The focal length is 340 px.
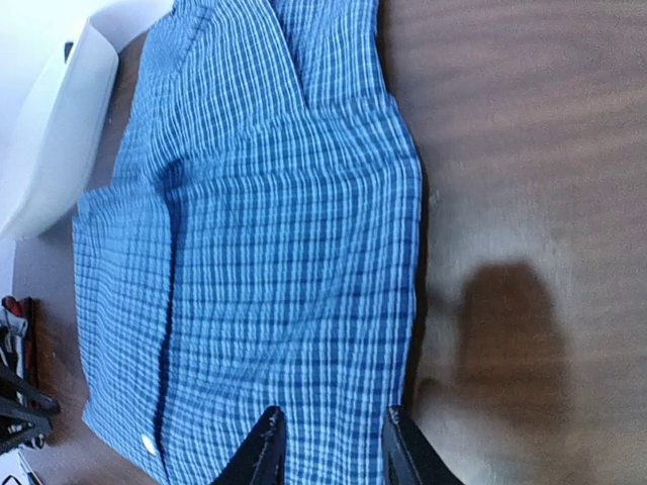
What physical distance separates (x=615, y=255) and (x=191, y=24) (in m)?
0.309

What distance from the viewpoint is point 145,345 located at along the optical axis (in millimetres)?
169

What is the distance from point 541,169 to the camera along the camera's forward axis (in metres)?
0.123

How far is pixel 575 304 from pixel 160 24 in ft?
1.323

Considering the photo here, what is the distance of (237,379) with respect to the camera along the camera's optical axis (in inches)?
5.67

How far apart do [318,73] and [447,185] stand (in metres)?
0.092

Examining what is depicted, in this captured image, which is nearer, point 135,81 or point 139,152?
point 139,152

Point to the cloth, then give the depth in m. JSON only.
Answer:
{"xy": [263, 252], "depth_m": 0.157}

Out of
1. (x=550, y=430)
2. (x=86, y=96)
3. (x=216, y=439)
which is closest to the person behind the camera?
(x=550, y=430)

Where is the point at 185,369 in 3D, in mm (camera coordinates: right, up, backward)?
(-76, -68, -163)

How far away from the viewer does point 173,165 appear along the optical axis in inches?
7.65

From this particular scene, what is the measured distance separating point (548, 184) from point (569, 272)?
0.037 m

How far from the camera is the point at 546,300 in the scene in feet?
0.376

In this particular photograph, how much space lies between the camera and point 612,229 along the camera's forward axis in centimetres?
10.5

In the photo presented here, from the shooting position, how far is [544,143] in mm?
123

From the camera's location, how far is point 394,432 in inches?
3.06

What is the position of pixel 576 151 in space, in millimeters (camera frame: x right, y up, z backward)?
(105, 38, -116)

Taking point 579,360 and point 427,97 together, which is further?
point 427,97
